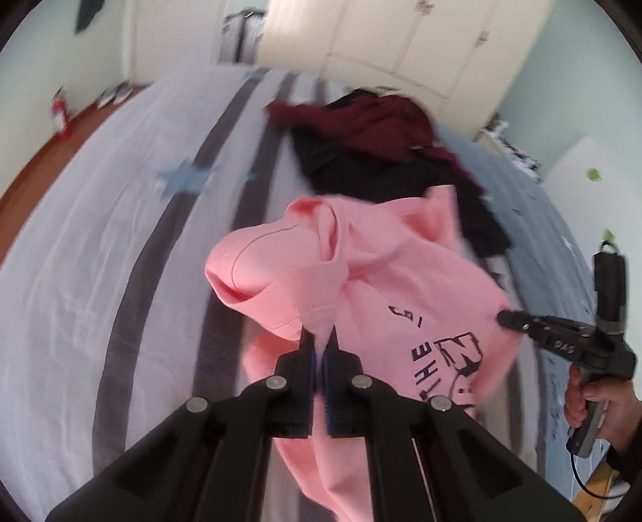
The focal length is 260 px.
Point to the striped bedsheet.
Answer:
(96,250)

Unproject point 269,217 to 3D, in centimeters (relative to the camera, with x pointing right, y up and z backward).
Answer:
(-6.5, 5.5, -32.1)

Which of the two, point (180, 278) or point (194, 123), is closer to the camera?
point (180, 278)

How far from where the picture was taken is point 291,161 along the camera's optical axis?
15.83 inches

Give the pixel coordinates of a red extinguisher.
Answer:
[61, 116]

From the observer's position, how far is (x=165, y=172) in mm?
326

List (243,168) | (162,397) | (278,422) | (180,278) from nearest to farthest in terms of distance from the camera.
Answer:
(278,422)
(162,397)
(180,278)
(243,168)

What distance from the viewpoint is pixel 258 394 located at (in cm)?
7.1

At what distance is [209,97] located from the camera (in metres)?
0.480

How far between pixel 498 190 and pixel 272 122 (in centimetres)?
71.6

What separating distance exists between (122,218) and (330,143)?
0.355 metres

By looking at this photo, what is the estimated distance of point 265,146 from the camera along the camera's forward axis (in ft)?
1.344

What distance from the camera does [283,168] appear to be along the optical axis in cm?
38.7

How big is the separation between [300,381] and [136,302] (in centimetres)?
22.6

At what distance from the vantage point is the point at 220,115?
44.3cm

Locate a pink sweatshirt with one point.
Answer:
(390, 282)

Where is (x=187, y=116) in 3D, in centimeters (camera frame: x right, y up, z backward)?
(-28.0, 30.5, -41.9)

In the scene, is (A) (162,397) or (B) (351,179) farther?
(B) (351,179)

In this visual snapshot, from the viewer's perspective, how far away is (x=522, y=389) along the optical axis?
0.972 ft

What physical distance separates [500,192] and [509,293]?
44.8 cm
